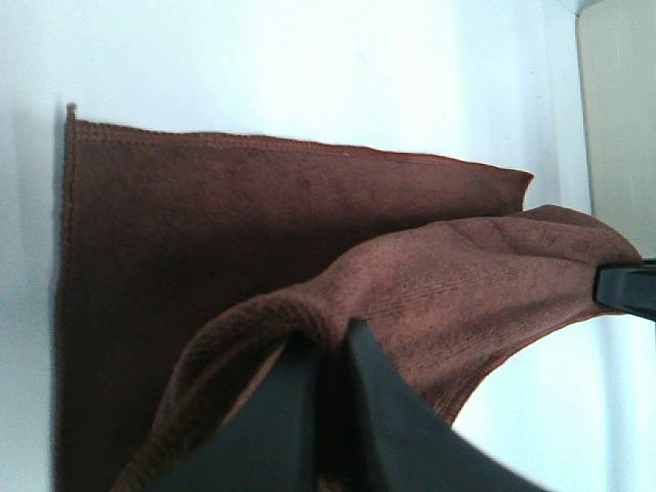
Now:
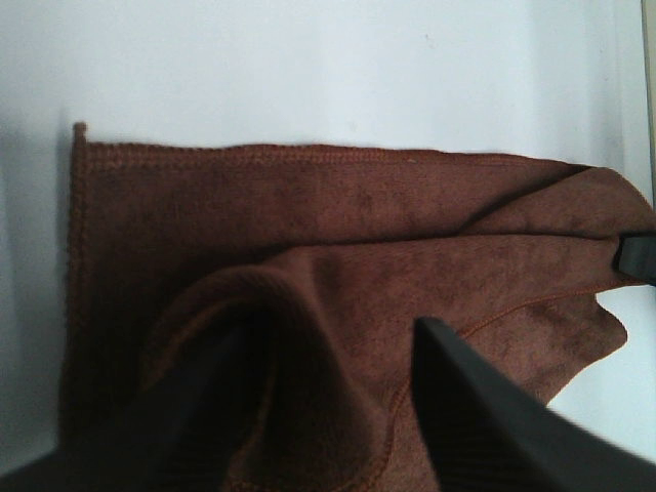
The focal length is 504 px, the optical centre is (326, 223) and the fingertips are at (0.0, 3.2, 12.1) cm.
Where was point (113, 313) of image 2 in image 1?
[94, 247]
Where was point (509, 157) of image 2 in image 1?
[439, 158]
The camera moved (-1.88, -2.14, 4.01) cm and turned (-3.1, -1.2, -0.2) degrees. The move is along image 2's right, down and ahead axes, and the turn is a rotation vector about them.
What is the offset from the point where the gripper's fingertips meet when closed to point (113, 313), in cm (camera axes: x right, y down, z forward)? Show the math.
In image 1: (94, 247)
Lens distortion: small
Without the rotation = (94, 247) rotated by (3.1, 1.2, 0.2) degrees = (107, 219)
Shift in y = 219 - 313 = -94 px
Pixels from centre = 219 - 223 = -4 px
Depth = (focal length * move down - pixels from centre * move ahead) / shift = (504 * (-2.14) - (-4) * 4.01) / (-94) = (-1078.56 - (-16.04)) / (-94) = -1062.52 / (-94) = 11.3 cm
Right of the camera = (x - centre x) * depth / focal length = (113 - 326) * 11.3 / 504 = -4.8 cm
Down from the camera = (y - centre y) * depth / focal length = (313 - 223) * 11.3 / 504 = 2.0 cm
From the fingertips = (right, down, depth) - fingertips = (-4.8, 2.0, 11.3) - (0.0, 3.2, 12.1) = (-4.8, -1.2, -0.8) cm
If I closed now, would that point be between the fingertips? maybe
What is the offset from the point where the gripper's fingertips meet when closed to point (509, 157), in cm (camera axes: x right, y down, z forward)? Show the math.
In image 1: (439, 158)
Lens distortion: small
Without the rotation = (439, 158) rotated by (3.1, 1.2, 0.2) degrees = (451, 130)
Shift in x = 451 - 509 = -58 px
Pixels from centre = 451 - 326 = 125 px
Depth = (focal length * move right - pixels from centre * move ahead) / shift = (504 * (-1.88) - 125 * 4.01) / (-58) = (-947.52 - 501.25) / (-58) = -1448.77 / (-58) = 25.0 cm
Right of the camera = (x - centre x) * depth / focal length = (509 - 326) * 25.0 / 504 = 9.1 cm
Down from the camera = (y - centre y) * depth / focal length = (157 - 223) * 25.0 / 504 = -3.3 cm
From the fingertips = (right, down, depth) - fingertips = (9.1, -3.3, 25.0) - (0.0, 3.2, 12.1) = (9.1, -6.5, 12.9) cm
If I closed now, would that point be between the fingertips? no
